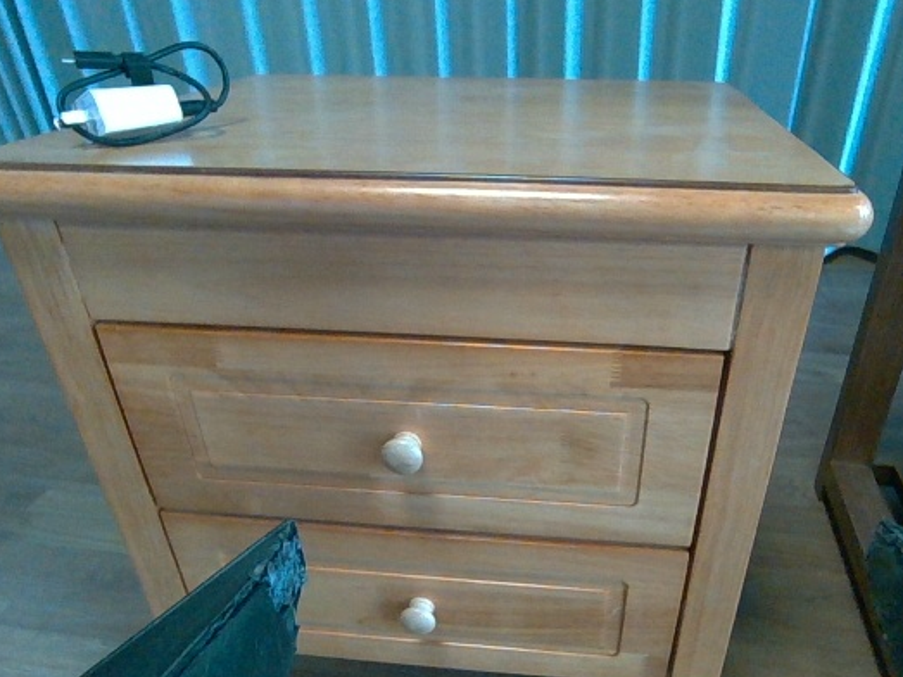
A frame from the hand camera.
[request] Imagine someone sliding the small round pale knob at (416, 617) over to the drawer at (555, 608). Right or left, in the image?
[A] left [B] right
[reply] B
[request] up or down in the image to move the gripper away from the small round pale knob?
[A] down [B] up
[reply] B
[request] Would 700 mm of travel straight ahead put the fingertips short of the small round pale knob?
[A] Yes [B] No
[reply] B
